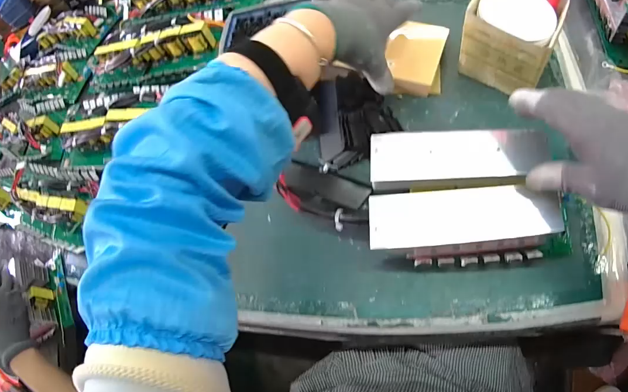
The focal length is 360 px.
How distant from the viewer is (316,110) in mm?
451

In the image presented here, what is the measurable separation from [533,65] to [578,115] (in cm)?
15.5

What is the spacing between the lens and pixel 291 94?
271 mm

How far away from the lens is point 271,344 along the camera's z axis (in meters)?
1.151

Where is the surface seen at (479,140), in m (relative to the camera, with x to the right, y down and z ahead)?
(0.152, -0.051, 0.305)

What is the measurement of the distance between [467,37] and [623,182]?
25.2 cm

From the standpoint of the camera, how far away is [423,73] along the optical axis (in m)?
0.404

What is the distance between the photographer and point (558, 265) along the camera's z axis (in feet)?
1.056

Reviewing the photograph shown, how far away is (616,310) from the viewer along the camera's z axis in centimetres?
27.8

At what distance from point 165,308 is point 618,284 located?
42.7cm

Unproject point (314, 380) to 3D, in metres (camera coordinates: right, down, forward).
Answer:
(-0.012, 0.282, 0.502)

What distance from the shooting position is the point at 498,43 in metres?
0.332

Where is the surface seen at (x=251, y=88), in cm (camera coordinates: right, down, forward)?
(-4.4, -7.0, 23.2)

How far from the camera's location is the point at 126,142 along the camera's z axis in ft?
0.763

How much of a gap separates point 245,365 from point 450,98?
1.015m

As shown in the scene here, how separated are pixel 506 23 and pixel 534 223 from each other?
0.722 feet

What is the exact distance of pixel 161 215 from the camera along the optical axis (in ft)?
0.628
